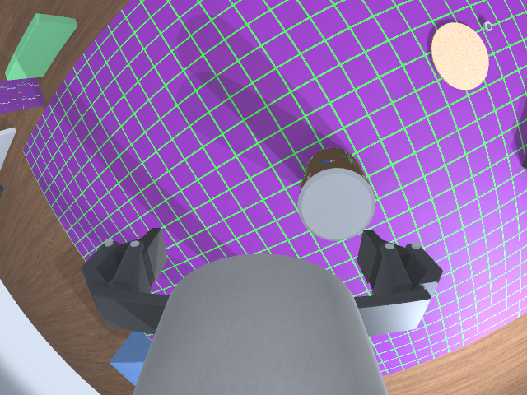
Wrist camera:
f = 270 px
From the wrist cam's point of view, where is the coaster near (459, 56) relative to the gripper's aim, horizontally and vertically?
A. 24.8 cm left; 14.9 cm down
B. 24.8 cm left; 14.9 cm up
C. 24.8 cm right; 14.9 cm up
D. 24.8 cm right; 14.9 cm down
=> C
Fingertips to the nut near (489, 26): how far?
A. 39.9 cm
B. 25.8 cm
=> A
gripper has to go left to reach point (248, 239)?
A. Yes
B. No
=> A
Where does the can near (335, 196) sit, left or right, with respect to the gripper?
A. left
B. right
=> B
